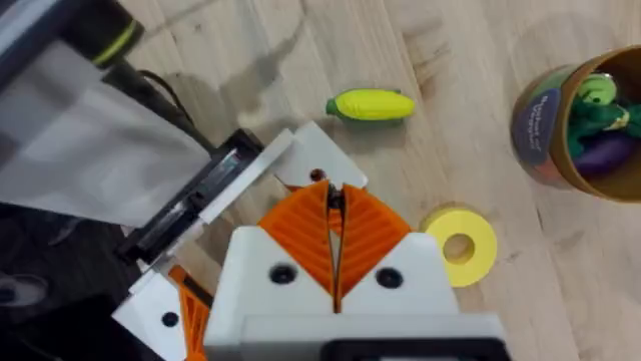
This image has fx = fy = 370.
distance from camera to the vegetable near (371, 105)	14.4 inches
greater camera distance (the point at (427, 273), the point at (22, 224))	The point at (22, 224)
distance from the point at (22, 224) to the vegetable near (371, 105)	51.1 inches
